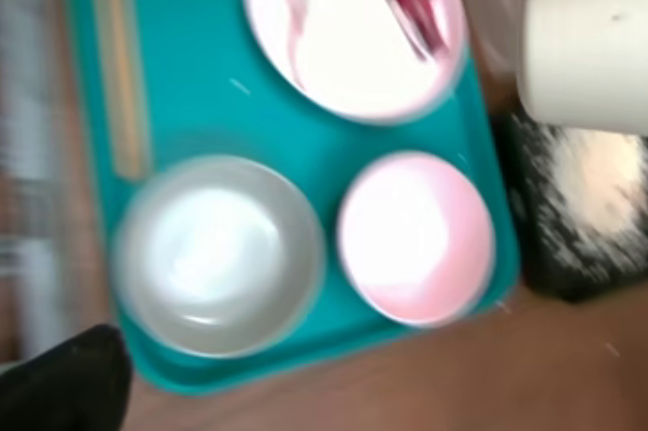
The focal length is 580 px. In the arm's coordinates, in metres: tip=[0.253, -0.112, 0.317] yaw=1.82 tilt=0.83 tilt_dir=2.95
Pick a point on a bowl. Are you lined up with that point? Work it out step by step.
Bowl: pixel (221, 240)
Spot straight below the gripper: (187, 325)
Gap right in the picture: about 0.017 m
Gap up in the picture: about 0.055 m
Picture right, in the arm's axes = (cos(yaw), sin(yaw)) = (cos(1.82), sin(1.82)) = (-0.247, 0.969)
Picture up, in the arm's axes = (-sin(yaw), cos(yaw)) = (-0.969, -0.247)
Move = gap right * picture right + gap up * picture up = 0.017 * (-0.247, 0.969) + 0.055 * (-0.969, -0.247) = (-0.057, 0.003) m
New position = tip + move = (0.253, -0.112) + (-0.057, 0.003) = (0.196, -0.109) m
Length of the move = sqrt((-0.057)^2 + 0.003^2) = 0.057 m
Lined up (within 0.02 m)? 0.057 >= 0.02, so no
